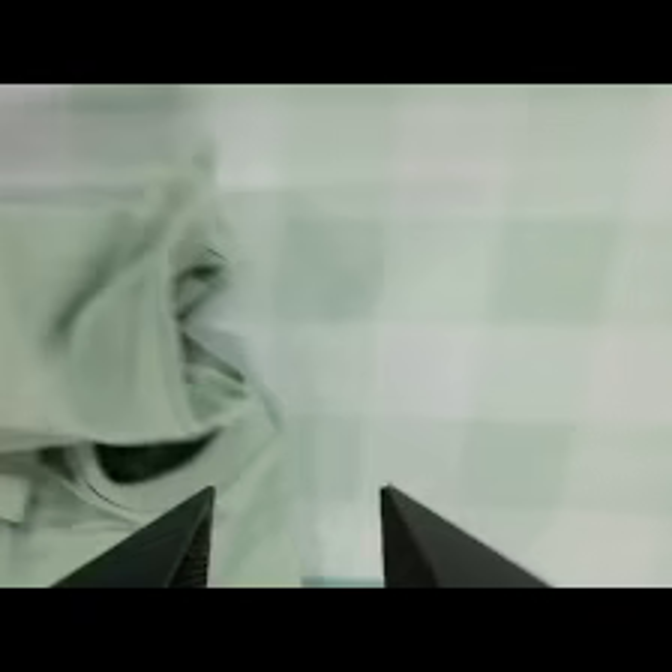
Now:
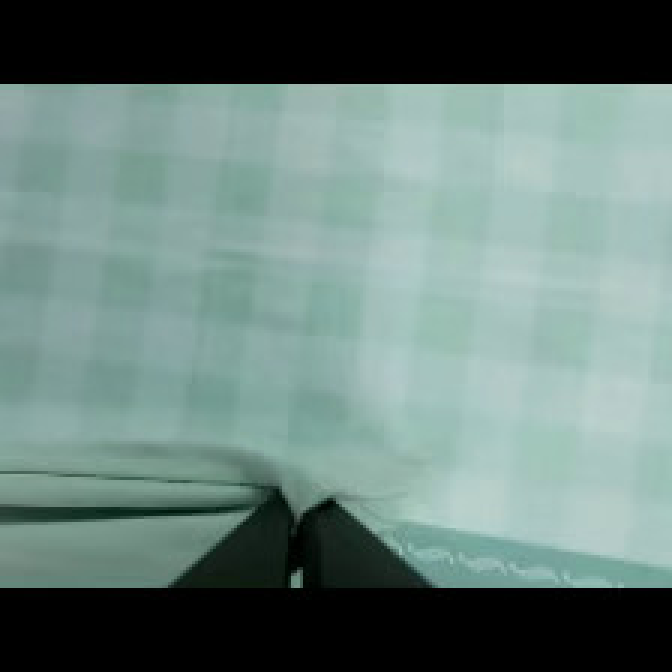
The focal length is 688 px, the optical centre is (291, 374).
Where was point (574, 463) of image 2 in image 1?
[600, 502]
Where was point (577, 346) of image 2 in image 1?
[603, 293]
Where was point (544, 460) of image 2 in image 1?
[546, 501]
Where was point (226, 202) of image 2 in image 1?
out of view
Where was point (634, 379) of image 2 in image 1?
out of view
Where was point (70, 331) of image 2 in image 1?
out of view
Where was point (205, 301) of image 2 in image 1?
out of view
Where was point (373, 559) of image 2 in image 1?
on the gripper
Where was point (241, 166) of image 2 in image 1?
out of view
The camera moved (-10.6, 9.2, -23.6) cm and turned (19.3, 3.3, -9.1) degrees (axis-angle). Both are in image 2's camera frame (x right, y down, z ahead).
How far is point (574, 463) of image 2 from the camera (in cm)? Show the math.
In image 1: (600, 502)
Lens distortion: small
With the camera's turn undone = (600, 502) rotated by (-19.3, -3.3, 9.1) degrees = (547, 814)
Shift in y = 814 - 463 = 351 px
Pixels from centre = 814 - 374 = 440 px
Depth = (focal length * move down - pixels from centre * move ahead) / shift = (688 * 9.2 - 440 * (-23.6)) / 351 = (6329.6 - (-10384)) / 351 = 16713.6 / 351 = 47.6 cm
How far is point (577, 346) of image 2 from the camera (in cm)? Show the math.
In image 1: (603, 293)
Lens distortion: small
With the camera's turn undone = (603, 293) rotated by (-19.3, -3.3, 9.1) degrees = (555, 574)
Shift in y = 574 - 346 = 228 px
Pixels from centre = 574 - 374 = 200 px
Depth = (focal length * move down - pixels from centre * move ahead) / shift = (688 * 9.2 - 200 * (-23.6)) / 228 = (6329.6 - (-4720)) / 228 = 11049.6 / 228 = 48.5 cm
